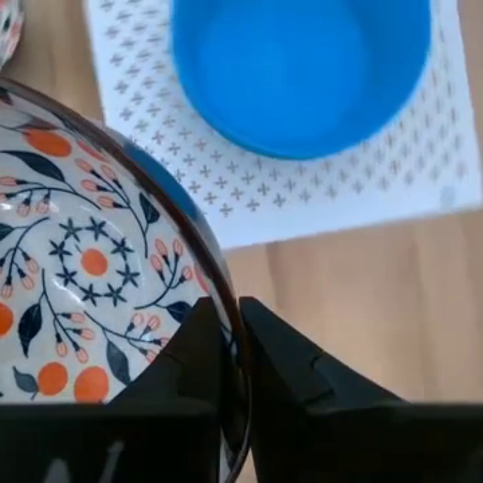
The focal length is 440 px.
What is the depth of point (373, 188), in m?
0.262
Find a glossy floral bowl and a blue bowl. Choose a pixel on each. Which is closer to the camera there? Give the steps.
Glossy floral bowl: at (7, 255), depth ~ 14.8 cm
Blue bowl: at (299, 69), depth ~ 24.1 cm
Compare the depths: 14.8 < 24.1
Closer: glossy floral bowl
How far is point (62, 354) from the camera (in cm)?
14.9
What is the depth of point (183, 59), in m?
0.207
